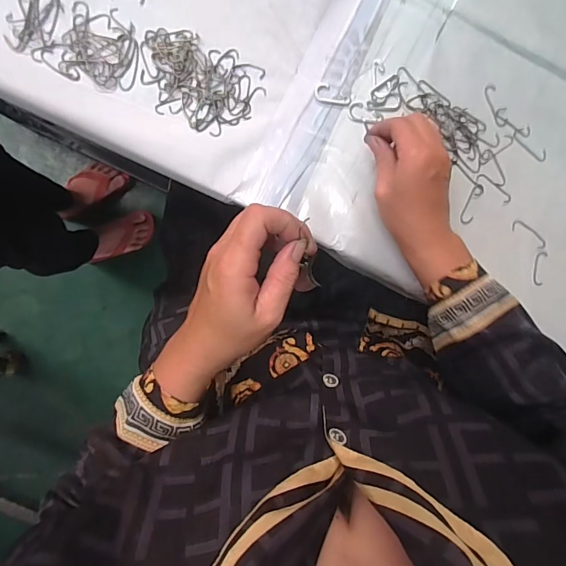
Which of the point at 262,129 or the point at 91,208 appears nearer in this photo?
the point at 262,129

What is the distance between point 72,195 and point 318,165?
91.4cm

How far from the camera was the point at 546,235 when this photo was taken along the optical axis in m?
0.41

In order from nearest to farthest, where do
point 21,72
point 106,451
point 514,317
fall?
point 106,451
point 514,317
point 21,72

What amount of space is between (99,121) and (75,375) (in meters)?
1.06

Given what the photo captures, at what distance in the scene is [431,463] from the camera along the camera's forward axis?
0.808 ft

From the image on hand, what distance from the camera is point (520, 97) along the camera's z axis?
1.322 ft

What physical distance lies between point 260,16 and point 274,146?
4.85 inches

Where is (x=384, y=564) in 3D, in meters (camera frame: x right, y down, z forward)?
(0.056, 0.156, 0.222)

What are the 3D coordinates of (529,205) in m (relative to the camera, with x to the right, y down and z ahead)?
(0.253, -0.079, 0.410)

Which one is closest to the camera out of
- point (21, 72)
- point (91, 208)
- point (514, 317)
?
point (514, 317)

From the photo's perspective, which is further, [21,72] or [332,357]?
[21,72]

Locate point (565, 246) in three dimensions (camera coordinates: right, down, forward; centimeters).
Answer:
(29.3, -3.8, 41.5)

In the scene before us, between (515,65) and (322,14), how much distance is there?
198mm

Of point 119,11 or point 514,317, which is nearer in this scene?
point 514,317

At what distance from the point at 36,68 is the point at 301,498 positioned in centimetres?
43.6

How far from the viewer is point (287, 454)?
0.27m

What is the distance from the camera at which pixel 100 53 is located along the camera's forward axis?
0.39 m

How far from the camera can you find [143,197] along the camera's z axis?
1.18 meters

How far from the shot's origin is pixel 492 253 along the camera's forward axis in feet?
1.37

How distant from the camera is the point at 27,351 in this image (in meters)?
1.24

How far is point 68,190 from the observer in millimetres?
1082

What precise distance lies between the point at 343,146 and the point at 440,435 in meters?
0.28
